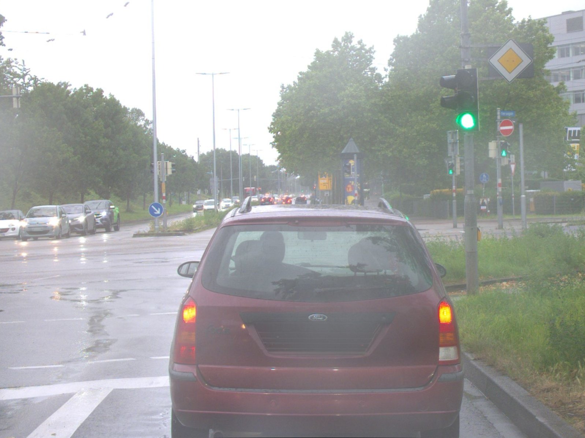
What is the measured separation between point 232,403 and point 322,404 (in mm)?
465

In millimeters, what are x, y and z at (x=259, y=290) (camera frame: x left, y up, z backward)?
(171, -368, -6458)

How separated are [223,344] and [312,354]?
0.46 m

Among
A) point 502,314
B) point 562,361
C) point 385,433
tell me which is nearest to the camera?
point 385,433

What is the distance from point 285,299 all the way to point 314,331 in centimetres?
22

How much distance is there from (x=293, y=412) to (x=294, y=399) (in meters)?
0.08

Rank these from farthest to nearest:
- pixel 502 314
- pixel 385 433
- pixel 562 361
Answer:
pixel 502 314, pixel 562 361, pixel 385 433

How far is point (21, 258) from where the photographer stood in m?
31.3

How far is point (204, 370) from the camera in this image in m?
6.51

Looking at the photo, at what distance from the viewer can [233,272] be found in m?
6.52

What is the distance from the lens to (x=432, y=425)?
252 inches

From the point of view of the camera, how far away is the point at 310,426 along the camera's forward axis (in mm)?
6385

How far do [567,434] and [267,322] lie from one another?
2143 millimetres

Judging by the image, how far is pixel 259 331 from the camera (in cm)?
644

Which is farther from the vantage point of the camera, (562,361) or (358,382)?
(562,361)

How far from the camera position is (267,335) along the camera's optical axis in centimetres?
647

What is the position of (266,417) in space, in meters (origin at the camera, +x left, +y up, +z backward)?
(0.13, -1.00, -6.38)

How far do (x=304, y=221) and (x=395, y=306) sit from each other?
25.5 inches

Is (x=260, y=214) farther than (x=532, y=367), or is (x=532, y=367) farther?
(x=532, y=367)

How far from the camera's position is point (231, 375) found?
21.2ft

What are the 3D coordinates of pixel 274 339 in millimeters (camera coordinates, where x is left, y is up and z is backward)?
(91, -606, -6304)

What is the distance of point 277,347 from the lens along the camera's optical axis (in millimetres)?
6464

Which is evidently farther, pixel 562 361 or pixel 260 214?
pixel 562 361
